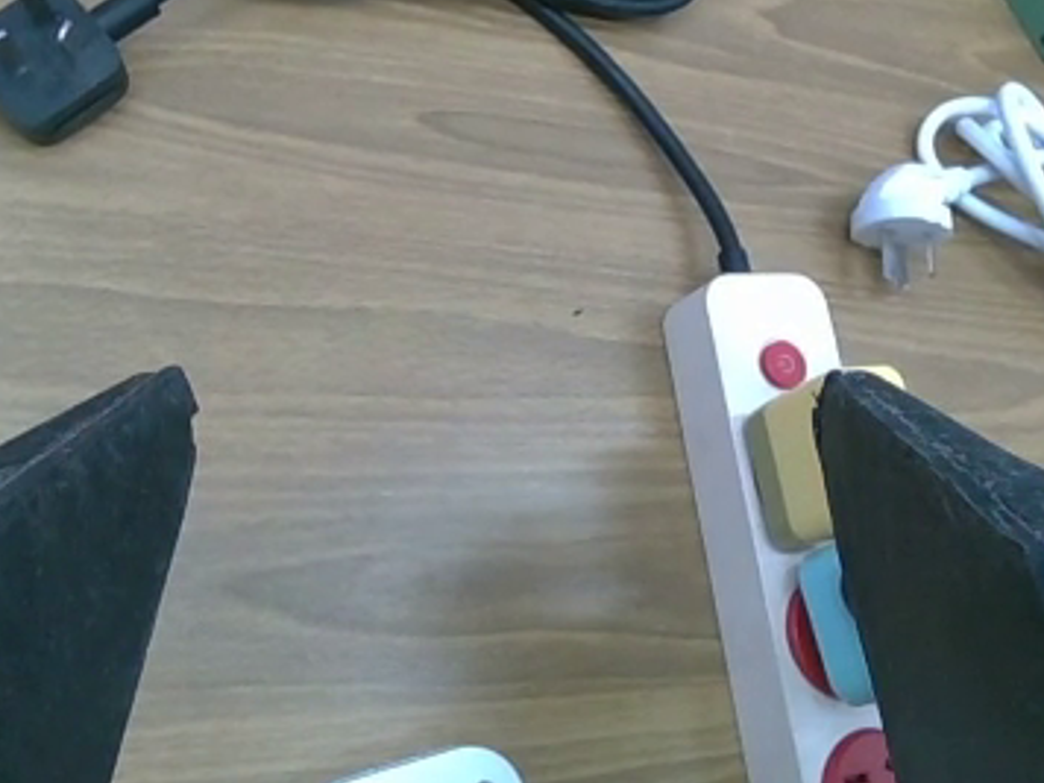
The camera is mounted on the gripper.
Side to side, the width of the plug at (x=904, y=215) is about 3.5 cm.
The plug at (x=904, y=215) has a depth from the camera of 39.8 cm.
